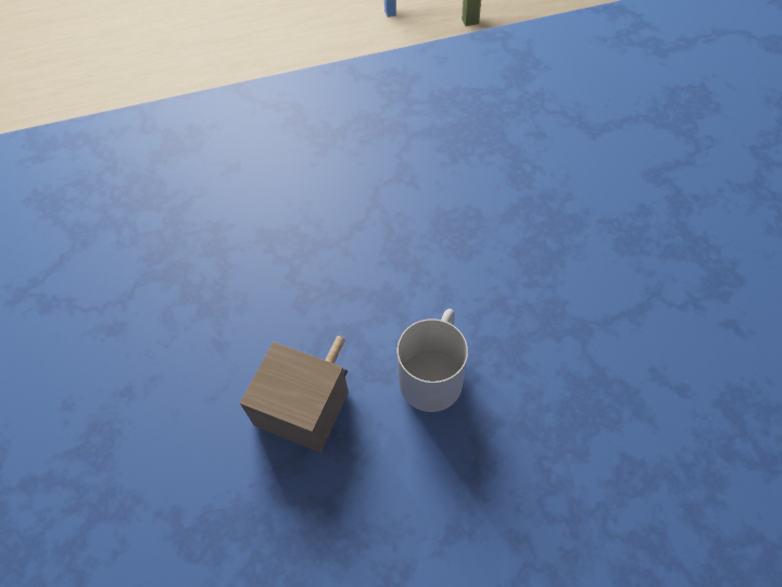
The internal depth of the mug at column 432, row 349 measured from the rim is 72mm.
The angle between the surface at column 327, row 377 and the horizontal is 0°.
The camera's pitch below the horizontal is 59°.
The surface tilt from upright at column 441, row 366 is 90°.
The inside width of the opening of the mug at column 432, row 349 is 68mm.
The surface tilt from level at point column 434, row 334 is 90°.
